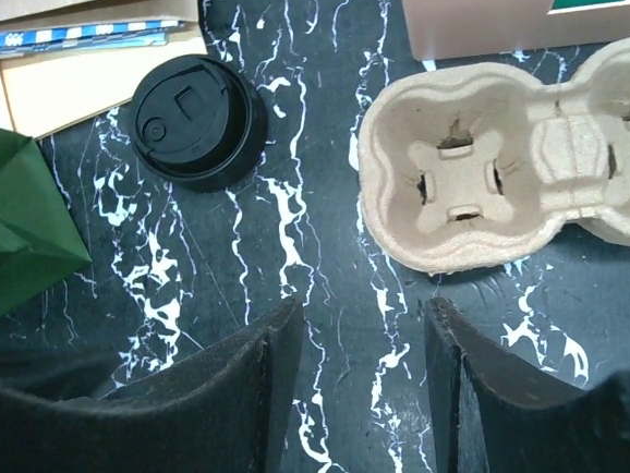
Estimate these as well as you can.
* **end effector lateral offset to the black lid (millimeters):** 108 left
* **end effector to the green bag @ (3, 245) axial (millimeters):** 102
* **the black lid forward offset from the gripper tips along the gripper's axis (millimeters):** 175
